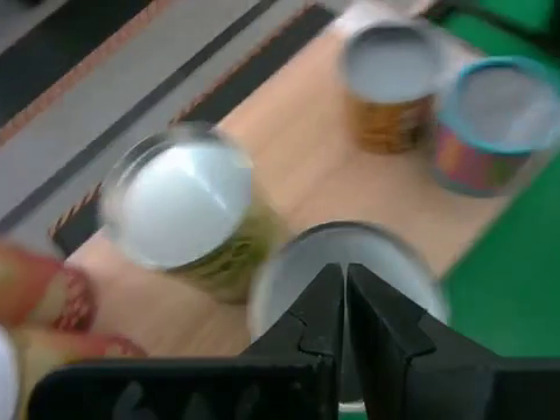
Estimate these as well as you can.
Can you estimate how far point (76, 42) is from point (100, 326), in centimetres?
Approximately 202.2 centimetres.
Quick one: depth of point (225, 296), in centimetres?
Approximately 21.9 centimetres.
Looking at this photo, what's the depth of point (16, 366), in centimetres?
Approximately 15.2 centimetres.
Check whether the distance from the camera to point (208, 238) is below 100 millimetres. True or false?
False.
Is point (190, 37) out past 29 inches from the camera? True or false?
True.
